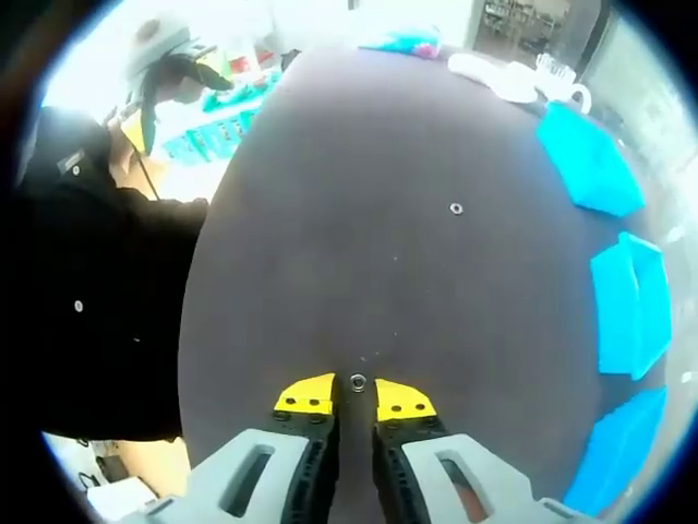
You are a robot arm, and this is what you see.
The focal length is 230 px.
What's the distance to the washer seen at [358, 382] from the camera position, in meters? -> I'd estimate 0.119 m.
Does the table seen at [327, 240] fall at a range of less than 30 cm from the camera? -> Yes.
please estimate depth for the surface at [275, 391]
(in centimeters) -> Roughly 11.8 cm from the viewpoint.
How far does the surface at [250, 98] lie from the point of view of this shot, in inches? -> It's roughly 33.7 in from the lens.
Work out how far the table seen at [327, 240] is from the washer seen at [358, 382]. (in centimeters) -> Roughly 8.8 cm.
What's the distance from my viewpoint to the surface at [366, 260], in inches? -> 5.5 in.
